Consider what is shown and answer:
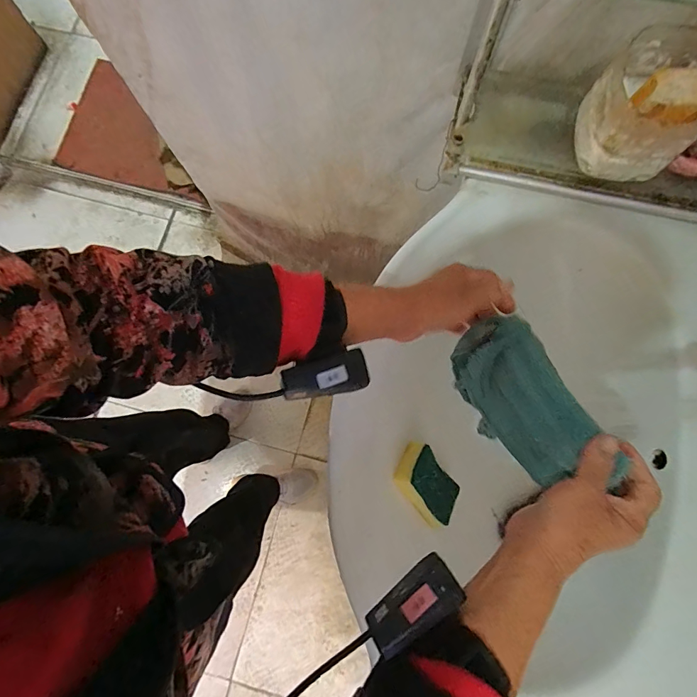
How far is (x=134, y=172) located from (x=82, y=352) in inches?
55.59

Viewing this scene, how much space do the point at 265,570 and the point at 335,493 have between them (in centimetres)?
89.2

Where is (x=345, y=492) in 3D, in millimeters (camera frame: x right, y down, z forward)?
(-3, 152, 419)

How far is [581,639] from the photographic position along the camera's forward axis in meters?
0.414

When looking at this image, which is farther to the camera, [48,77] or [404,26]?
[48,77]

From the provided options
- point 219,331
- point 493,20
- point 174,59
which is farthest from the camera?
point 174,59

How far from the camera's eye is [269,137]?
0.682m

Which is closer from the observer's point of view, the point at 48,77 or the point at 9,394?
the point at 9,394

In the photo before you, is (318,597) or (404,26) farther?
(318,597)

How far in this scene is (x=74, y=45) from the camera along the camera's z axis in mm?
1368

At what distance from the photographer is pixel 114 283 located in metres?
0.231

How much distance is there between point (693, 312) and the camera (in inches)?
18.12

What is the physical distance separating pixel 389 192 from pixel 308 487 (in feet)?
2.579

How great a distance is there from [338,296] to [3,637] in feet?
0.846

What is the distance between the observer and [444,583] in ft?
0.915

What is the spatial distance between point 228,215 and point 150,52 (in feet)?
1.580

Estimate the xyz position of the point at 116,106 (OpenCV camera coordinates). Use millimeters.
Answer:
(-807, -841, 1383)

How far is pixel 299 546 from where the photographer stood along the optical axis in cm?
113.8

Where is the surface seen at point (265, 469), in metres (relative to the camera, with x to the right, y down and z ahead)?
(-0.245, 0.356, 1.169)

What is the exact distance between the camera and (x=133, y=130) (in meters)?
1.385

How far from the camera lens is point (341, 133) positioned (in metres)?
0.644

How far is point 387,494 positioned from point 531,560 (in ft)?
0.626

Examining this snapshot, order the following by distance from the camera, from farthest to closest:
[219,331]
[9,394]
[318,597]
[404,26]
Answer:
1. [318,597]
2. [404,26]
3. [219,331]
4. [9,394]
